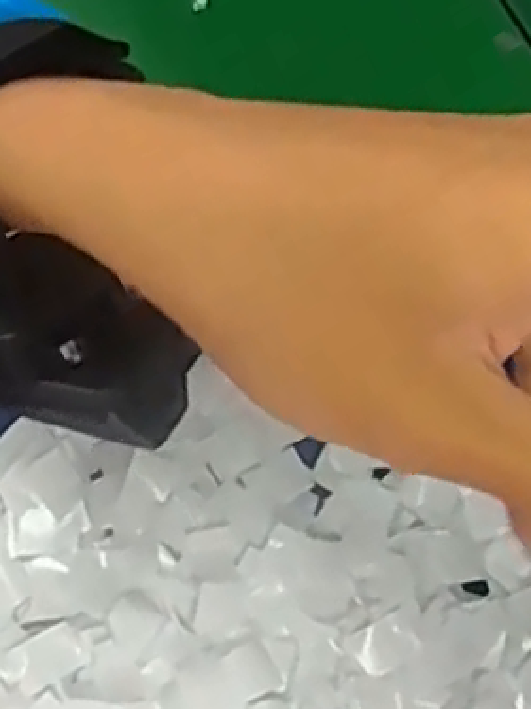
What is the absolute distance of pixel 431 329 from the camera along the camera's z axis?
0.591ft

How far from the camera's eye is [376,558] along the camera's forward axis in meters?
0.347

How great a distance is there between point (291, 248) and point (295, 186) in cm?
1.0

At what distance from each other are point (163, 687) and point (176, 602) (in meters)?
0.025

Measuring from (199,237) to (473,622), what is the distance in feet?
0.674

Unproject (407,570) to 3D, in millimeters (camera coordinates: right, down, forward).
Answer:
(45, 68, 348)

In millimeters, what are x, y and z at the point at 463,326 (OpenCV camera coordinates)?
(33, -5, 180)

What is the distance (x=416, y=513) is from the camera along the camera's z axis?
35.4 cm

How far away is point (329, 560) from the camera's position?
34.6cm

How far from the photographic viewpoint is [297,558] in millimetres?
346

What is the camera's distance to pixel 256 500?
0.355 meters

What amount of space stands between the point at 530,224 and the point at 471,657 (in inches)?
8.17

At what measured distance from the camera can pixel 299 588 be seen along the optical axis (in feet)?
1.128

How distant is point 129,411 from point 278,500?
4.79 inches

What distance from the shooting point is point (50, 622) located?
338 millimetres

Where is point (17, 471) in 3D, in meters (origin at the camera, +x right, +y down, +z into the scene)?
(-0.081, 0.038, 0.352)

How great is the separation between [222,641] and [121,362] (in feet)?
0.434

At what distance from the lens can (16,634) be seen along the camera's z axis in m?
0.336
